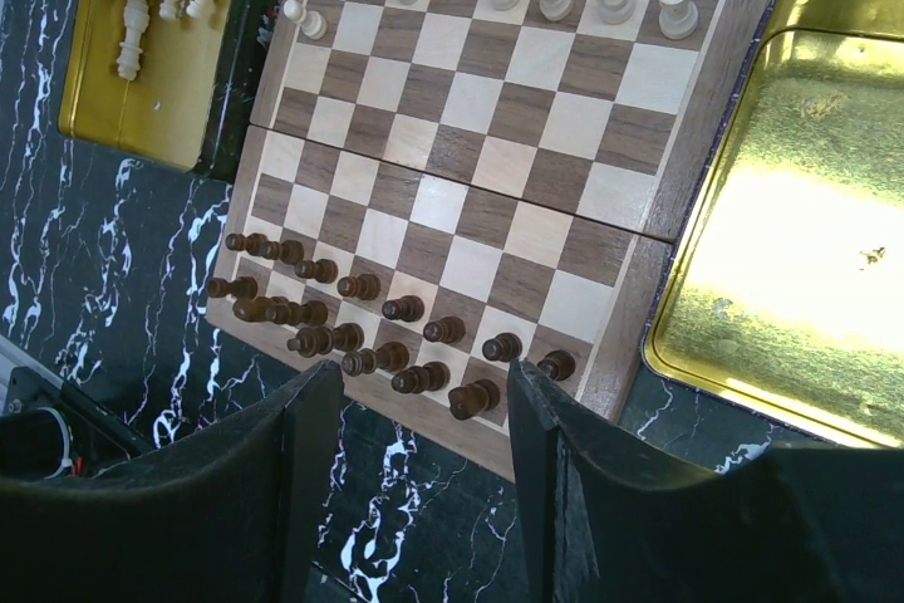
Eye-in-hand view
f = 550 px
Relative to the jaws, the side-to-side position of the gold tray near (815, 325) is 17.7 cm to the right.
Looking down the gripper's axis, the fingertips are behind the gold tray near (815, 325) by 6.8 cm.
